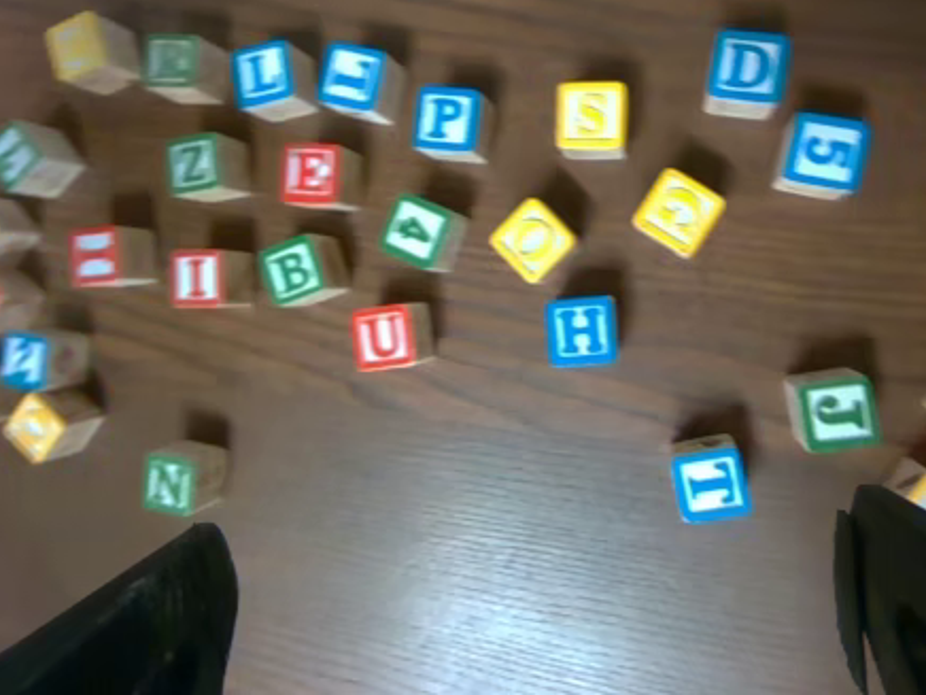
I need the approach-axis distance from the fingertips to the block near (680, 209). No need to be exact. 9 in
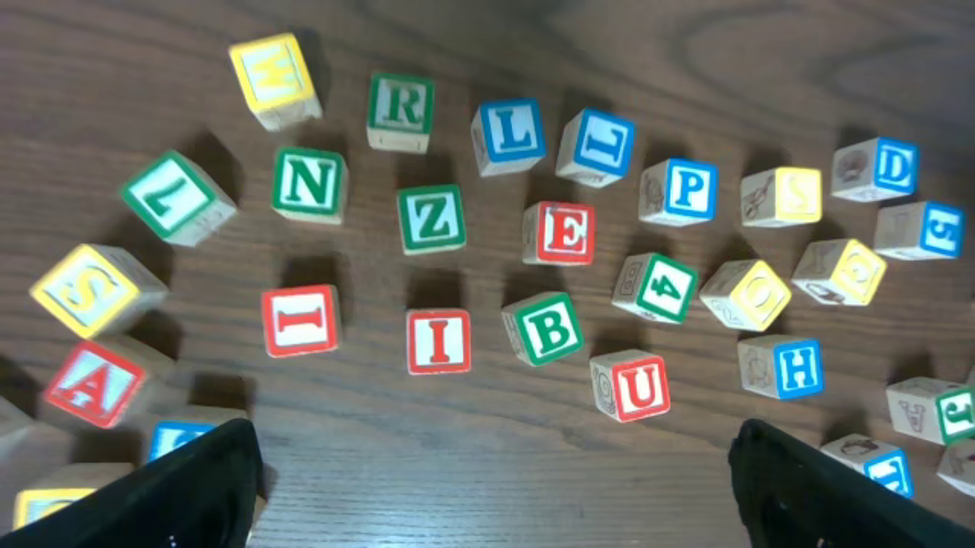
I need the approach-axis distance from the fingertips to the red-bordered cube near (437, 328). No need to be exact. 5 in
